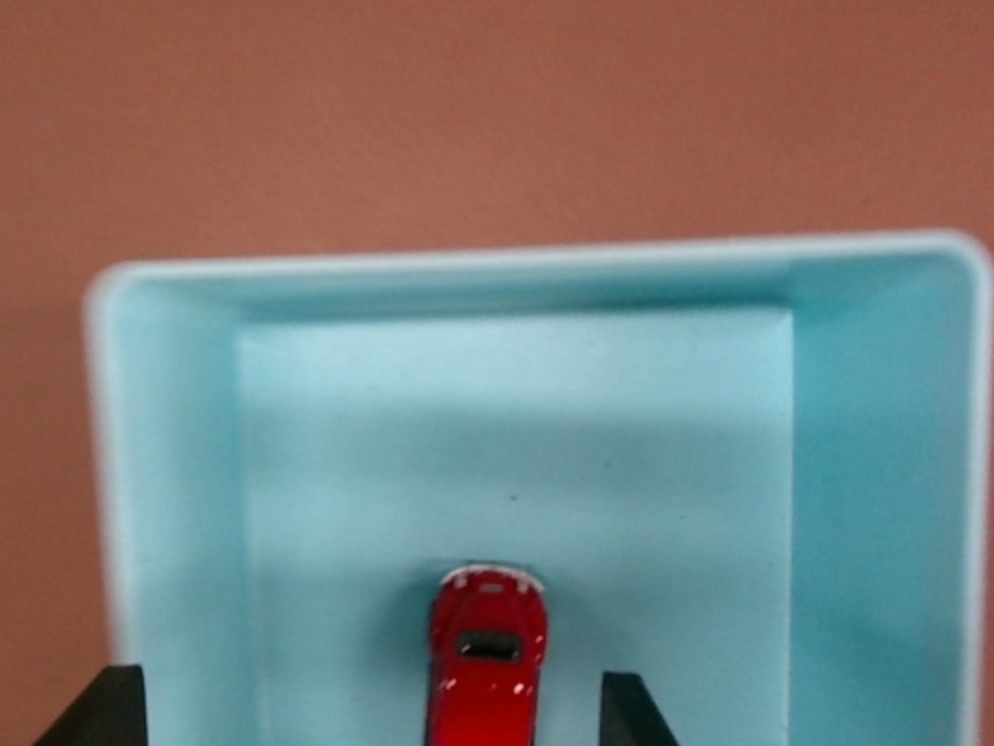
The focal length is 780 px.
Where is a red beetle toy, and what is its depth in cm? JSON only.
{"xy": [491, 611], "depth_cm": 29.3}
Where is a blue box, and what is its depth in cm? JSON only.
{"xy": [721, 437], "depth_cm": 30.8}
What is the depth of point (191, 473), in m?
0.267
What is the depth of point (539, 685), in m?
0.294
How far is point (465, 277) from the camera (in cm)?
23.5
